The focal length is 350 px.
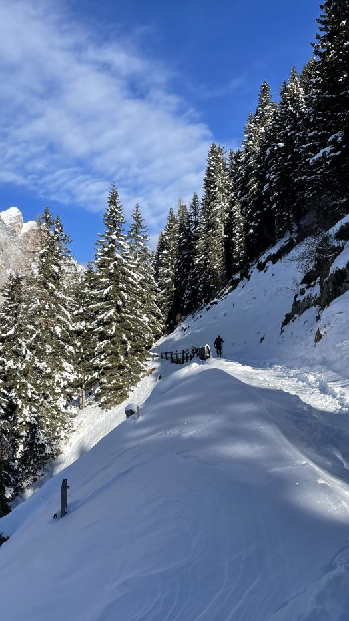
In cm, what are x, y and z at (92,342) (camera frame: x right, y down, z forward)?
(-686, 266, 2951)

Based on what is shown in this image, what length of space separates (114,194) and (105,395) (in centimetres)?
1435

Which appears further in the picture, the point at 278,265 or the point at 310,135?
the point at 278,265

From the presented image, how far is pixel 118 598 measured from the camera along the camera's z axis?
3.54 metres

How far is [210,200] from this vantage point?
47.0 meters

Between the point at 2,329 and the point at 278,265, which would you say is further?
the point at 278,265

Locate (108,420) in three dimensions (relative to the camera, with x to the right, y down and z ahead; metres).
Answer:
(-4.16, 6.95, 22.24)

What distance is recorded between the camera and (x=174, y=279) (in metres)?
51.1

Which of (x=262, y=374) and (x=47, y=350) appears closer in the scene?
(x=262, y=374)

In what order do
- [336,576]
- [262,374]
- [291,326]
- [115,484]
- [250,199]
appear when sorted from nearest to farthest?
[336,576] → [115,484] → [262,374] → [291,326] → [250,199]

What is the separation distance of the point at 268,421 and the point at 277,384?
22.4 feet

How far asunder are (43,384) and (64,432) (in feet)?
12.0

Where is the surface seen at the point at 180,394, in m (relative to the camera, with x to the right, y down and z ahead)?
(0.20, 2.59, 10.77)

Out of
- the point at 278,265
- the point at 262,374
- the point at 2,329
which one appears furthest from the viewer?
the point at 278,265

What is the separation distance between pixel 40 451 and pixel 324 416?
65.6ft

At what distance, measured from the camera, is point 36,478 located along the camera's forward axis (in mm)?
22848

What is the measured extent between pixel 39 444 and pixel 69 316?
898cm

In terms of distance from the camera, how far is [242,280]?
126ft

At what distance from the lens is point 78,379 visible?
1104 inches

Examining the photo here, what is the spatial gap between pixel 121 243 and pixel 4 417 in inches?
549

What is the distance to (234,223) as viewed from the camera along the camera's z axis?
43799 millimetres

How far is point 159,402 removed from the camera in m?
11.5

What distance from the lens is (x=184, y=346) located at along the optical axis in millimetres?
35103
